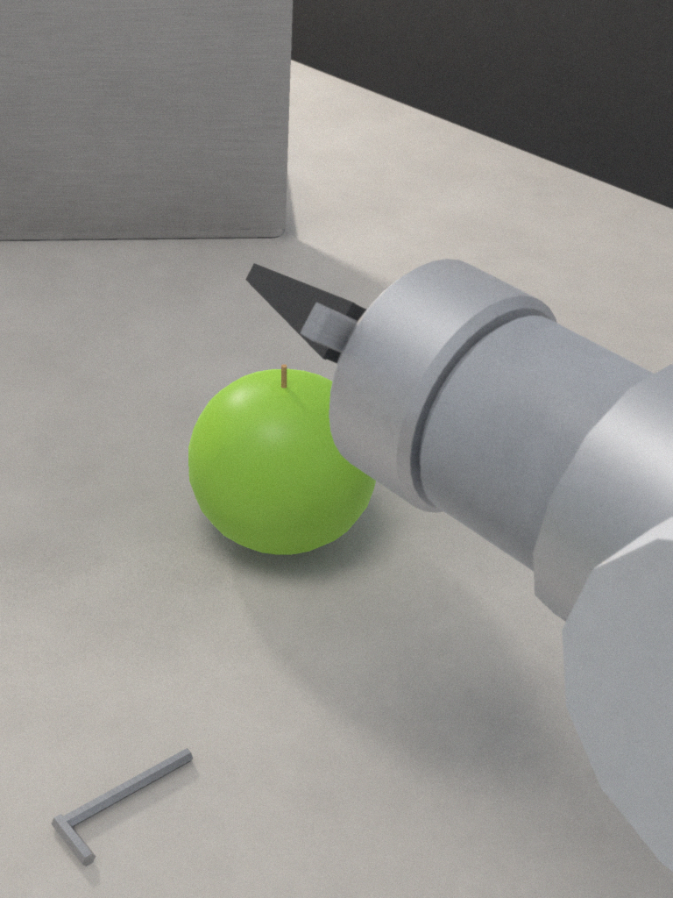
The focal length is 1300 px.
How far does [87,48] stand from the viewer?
0.72 m

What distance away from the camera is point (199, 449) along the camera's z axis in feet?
1.80

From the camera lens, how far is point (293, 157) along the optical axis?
0.96 m

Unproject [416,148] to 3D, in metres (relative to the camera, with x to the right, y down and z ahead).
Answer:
(0.060, -0.226, 0.979)

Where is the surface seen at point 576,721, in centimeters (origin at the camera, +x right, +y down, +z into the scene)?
(5.7, 6.4, 30.8)

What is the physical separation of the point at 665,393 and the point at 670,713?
0.08 metres

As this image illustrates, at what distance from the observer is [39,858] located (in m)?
0.44

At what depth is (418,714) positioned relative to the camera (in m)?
0.50

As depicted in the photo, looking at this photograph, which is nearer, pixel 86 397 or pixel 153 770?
pixel 153 770

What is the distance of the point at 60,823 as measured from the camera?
44.7 cm

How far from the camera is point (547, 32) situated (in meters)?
1.03

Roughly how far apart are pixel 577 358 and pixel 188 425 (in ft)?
1.15

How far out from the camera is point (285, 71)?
29.34 inches

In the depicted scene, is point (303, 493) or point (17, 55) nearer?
point (303, 493)

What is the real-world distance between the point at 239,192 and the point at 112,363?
0.17 meters

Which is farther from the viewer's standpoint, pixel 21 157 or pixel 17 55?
pixel 21 157

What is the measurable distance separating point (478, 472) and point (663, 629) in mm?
76

